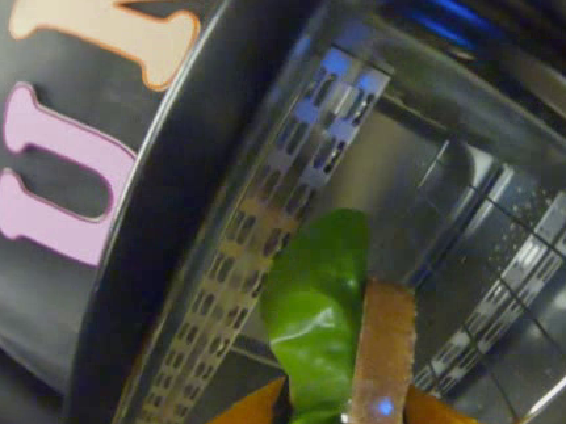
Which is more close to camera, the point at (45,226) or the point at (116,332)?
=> point at (116,332)
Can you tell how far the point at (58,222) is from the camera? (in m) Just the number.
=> 0.670
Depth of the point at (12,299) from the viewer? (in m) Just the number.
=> 0.743
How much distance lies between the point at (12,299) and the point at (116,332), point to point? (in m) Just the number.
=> 0.845
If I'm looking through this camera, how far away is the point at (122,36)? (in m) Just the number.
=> 0.529
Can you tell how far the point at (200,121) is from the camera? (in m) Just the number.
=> 0.081
